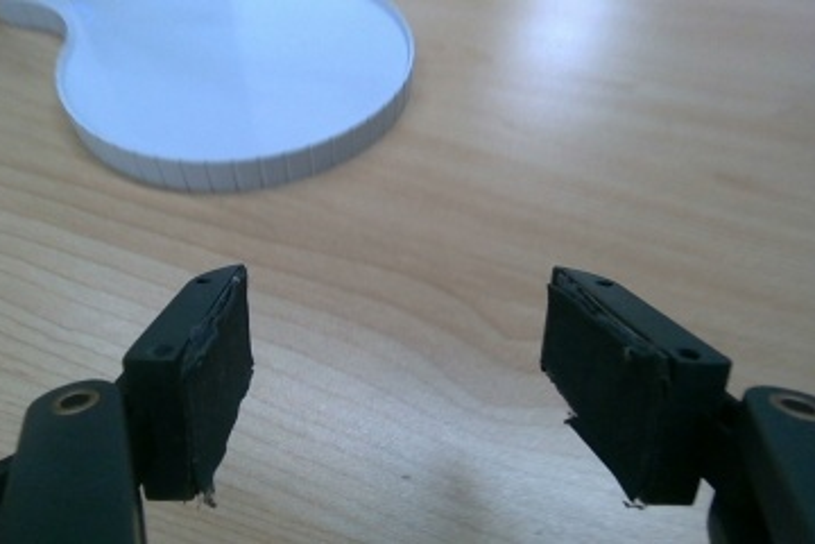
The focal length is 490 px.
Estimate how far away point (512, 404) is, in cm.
15.0
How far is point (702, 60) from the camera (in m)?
0.26
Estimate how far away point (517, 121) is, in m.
0.23
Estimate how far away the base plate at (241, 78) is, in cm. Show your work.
True span ~ 15.6 cm
Opposite edges: (57, 96), (408, 96)
Span in pixels = 408 - 57 = 351 px
Distance from the camera = focal length * true span / span in pixels = 490 * 15.6 / 351 = 21.8 cm
